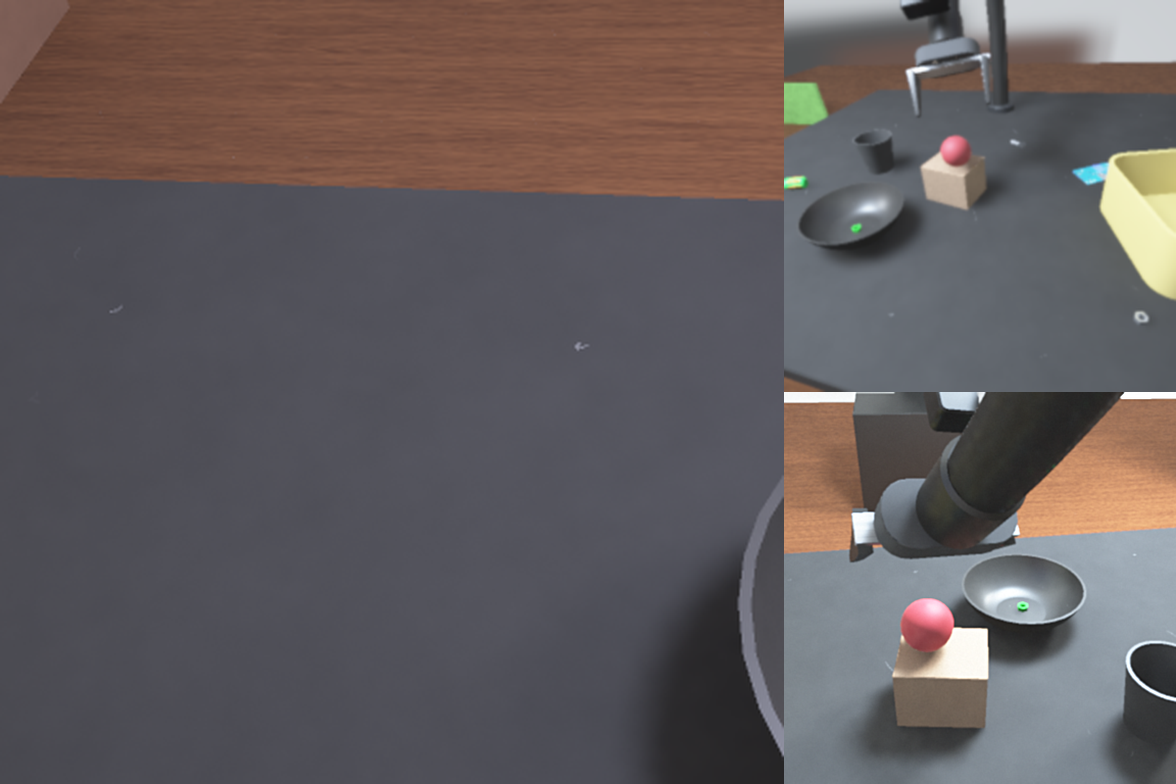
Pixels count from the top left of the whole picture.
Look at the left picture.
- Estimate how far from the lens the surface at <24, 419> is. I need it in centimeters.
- Around 42.8 centimeters.
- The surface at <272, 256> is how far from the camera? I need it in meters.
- Maybe 0.473 meters.
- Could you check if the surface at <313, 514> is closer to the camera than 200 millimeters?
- no
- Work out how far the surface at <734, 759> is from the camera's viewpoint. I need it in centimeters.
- Maybe 30.8 centimeters.
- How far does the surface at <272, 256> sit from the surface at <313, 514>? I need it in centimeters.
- Straight line: 13.6 centimeters.
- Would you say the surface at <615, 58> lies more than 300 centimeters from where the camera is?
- no
